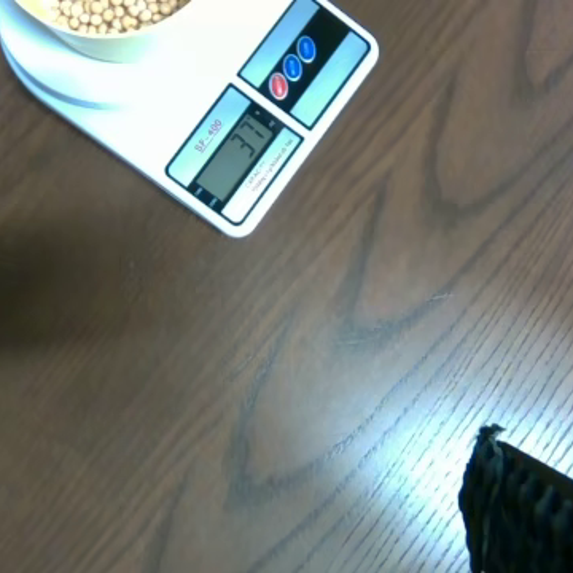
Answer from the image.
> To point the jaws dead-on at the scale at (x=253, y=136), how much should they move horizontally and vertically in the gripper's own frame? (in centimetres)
That's 1.7 cm right and 1.8 cm up.
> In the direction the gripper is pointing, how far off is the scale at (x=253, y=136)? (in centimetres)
24.4 cm forward.
